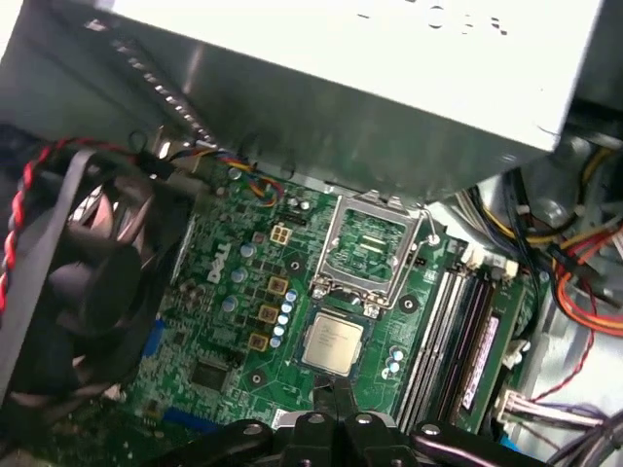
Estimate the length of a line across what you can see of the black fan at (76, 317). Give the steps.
True size ≈ 9.3 cm
Edge pixels: (38, 428), (129, 163)
Size in pixels = √((129 - 38)² + (428 - 163)²) = 280 px
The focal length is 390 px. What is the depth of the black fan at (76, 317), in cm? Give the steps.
Distance = focal length × true size / size in pixels = 390 × 9.3 / 280 = 13.0 cm
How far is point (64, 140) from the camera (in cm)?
11.5
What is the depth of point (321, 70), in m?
0.10
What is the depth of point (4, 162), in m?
0.11
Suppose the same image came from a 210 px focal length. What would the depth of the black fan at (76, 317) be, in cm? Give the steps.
Distance = focal length × true size / size in pixels = 210 × 9.3 / 280 = 7.0 cm
